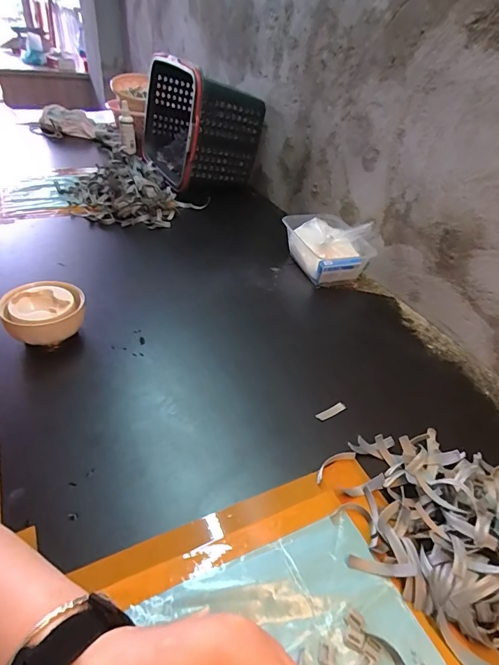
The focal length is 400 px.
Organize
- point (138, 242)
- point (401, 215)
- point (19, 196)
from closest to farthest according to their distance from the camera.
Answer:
point (401, 215) < point (138, 242) < point (19, 196)

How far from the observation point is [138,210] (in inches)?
32.28

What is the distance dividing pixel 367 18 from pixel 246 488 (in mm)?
687

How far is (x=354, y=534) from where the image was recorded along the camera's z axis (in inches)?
13.31

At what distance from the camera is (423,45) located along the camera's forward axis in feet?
1.726

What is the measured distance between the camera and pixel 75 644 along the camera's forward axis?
190 mm

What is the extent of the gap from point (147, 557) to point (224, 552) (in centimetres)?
6.0

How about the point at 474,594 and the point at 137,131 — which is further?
the point at 137,131

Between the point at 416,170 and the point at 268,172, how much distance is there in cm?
52.7

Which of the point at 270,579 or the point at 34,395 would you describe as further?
the point at 34,395

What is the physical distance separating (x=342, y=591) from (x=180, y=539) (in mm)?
132

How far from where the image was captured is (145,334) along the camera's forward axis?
525mm

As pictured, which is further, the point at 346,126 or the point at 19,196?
the point at 19,196

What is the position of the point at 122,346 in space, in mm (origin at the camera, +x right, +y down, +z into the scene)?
(-158, 18, 502)

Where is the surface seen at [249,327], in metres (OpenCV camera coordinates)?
(0.000, -0.007, 0.563)

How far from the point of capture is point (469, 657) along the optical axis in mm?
274

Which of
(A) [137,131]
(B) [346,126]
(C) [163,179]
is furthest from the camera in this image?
(A) [137,131]

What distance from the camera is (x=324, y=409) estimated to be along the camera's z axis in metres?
0.446

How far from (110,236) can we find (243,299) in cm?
33.9

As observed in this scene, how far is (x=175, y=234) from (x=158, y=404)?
0.489 metres

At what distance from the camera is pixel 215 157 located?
0.947 meters

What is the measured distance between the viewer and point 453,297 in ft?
1.845

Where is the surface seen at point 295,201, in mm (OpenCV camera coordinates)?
(106, -297, 905)
